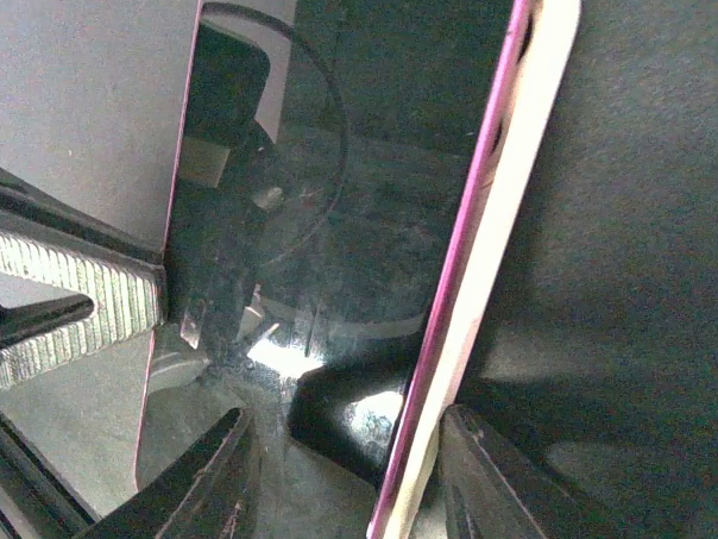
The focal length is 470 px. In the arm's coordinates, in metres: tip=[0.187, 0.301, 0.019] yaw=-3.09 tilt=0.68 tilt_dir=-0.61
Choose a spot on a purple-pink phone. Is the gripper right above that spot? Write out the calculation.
Purple-pink phone: at (506, 46)
Spot straight below the gripper: (351, 431)
Offset right in the image ~ 0.031 m
Offset up in the image ~ 0.070 m
Image right, in the arm's axes = (cos(yaw), sin(yaw)) = (cos(-3.09), sin(-3.09)) = (-0.999, -0.052)
Image up, in the arm's axes = (-sin(yaw), cos(yaw)) = (0.052, -0.999)
Move = offset right * image right + offset up * image up = 0.031 * (-0.999, -0.052) + 0.070 * (0.052, -0.999) = (-0.027, -0.072) m
New position = tip + move = (0.187, 0.301) + (-0.027, -0.072) = (0.160, 0.229) m
Distance to move = sqrt((-0.027)**2 + (-0.072)**2) = 0.077 m
Lined up (within 0.02 m)? 0.077 >= 0.02, so no
